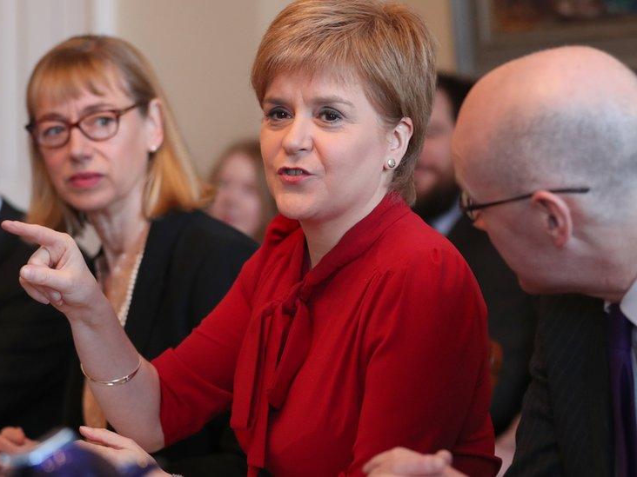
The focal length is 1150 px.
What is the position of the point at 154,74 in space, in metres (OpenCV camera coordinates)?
(-0.42, -0.42, 2.95)

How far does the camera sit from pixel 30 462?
46.8 inches

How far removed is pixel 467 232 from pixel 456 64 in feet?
3.64

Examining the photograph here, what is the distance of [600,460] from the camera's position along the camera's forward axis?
1847 mm

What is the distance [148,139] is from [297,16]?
1020mm

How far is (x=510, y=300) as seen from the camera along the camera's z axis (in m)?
3.33

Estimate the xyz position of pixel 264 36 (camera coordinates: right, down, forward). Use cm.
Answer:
(-9, -35, 200)

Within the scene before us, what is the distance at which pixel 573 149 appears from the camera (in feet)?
5.42

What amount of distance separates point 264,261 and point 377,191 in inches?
12.4

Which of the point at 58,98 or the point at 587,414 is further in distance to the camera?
the point at 58,98

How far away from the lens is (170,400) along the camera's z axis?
216 centimetres

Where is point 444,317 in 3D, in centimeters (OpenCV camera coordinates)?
(20, 13, 183)

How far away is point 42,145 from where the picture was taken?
286 cm

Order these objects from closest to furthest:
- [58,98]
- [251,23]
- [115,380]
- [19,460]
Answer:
[19,460] < [115,380] < [58,98] < [251,23]

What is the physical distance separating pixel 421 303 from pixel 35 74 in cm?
146

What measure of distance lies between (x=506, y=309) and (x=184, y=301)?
1069 millimetres

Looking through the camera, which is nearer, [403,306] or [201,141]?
[403,306]

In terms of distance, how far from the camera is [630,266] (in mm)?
1725

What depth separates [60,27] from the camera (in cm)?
480

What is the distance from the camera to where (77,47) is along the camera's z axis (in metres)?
2.85

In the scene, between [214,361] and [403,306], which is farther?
[214,361]

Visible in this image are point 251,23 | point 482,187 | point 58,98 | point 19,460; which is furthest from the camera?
point 251,23

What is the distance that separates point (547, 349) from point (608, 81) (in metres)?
0.50
